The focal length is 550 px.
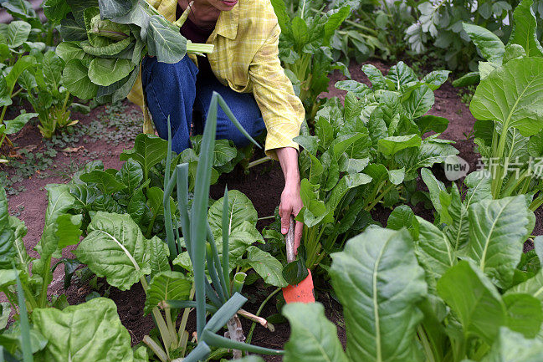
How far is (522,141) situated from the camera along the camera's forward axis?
6.62ft

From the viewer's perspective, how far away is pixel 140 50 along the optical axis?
1.68m

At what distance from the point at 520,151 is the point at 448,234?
0.74m

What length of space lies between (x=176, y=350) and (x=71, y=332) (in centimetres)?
34

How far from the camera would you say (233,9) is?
1978 mm

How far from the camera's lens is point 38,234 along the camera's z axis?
2164 millimetres

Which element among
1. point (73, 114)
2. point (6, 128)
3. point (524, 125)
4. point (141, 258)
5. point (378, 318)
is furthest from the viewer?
point (73, 114)

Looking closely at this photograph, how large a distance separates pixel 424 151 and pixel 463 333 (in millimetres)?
904

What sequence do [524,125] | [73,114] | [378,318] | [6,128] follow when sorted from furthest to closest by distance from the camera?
1. [73,114]
2. [6,128]
3. [524,125]
4. [378,318]

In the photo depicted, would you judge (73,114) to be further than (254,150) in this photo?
Yes

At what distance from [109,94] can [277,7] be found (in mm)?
1068

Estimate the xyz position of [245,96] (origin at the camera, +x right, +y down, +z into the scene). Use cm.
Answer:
(-10, -34, 218)

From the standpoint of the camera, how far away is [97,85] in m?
1.78

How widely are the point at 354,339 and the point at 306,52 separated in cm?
166

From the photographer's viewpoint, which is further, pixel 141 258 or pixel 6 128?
pixel 6 128

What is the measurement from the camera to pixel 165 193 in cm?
127

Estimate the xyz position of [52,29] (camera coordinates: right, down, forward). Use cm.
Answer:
(-121, -84, 308)

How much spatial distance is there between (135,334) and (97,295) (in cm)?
16

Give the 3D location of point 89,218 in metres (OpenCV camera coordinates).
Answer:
(-0.59, 0.12, 1.83)

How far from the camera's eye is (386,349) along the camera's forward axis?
1057 mm

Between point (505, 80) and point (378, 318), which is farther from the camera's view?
point (505, 80)

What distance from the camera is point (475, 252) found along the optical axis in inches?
50.6

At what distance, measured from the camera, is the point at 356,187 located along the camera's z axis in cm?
186
